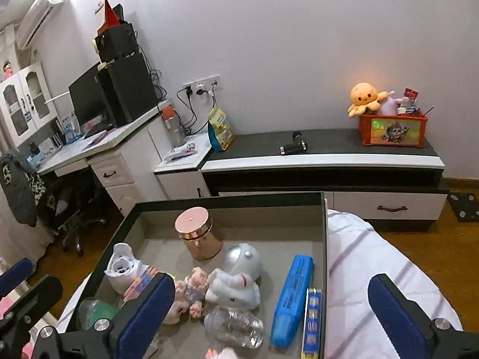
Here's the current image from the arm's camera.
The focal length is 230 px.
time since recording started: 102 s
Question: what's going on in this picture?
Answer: a gripper is over an open box of small toys and odds and ends, in a room with a desk, a computer monitor and a low cabinet along the wall.

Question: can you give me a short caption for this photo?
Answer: a box of colorful knick-knacks in front of a gripper in a lived-in room.

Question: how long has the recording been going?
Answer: 102 seconds

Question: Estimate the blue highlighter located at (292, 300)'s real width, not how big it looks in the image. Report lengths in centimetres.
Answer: 2.6 centimeters

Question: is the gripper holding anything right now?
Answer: no, nothing

